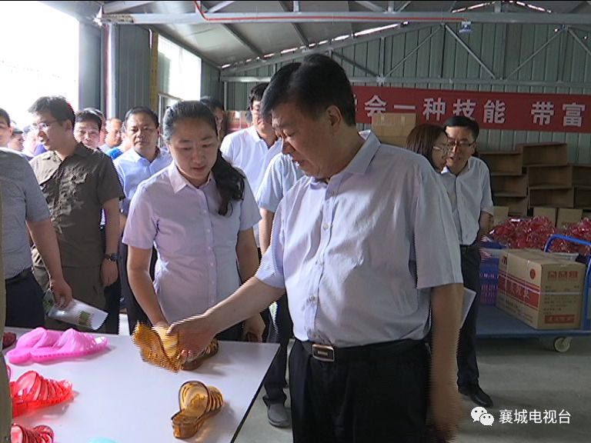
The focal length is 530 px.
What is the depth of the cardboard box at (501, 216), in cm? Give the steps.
Edges: (497, 205), (497, 224)
Physical size across the line of sight ≈ 27.0 cm
Size in the image = 224 − 205 = 19 px
Distance = focal length × physical size / size in the image = 530 × 27.0 / 19 = 753.2 cm
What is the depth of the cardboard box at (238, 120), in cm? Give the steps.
Edges: (227, 121), (250, 121)
Physical size across the line of sight ≈ 31.0 cm
Size in the image = 250 − 227 = 23 px
Distance = focal length × physical size / size in the image = 530 × 31.0 / 23 = 714.3 cm
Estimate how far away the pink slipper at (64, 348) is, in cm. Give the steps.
Edges: (30, 352), (106, 339)
Physical size across the line of sight ≈ 20.4 cm
Size in the image = √((106 − 30)² + (352 − 339)²) = 77 px
Distance = focal length × physical size / size in the image = 530 × 20.4 / 77 = 140.4 cm
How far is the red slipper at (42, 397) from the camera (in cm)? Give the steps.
Edges: (11, 402), (71, 384)
Physical size across the line of sight ≈ 13.2 cm
Size in the image = √((71 − 11)² + (402 − 384)²) = 63 px
Distance = focal length × physical size / size in the image = 530 × 13.2 / 63 = 111.0 cm
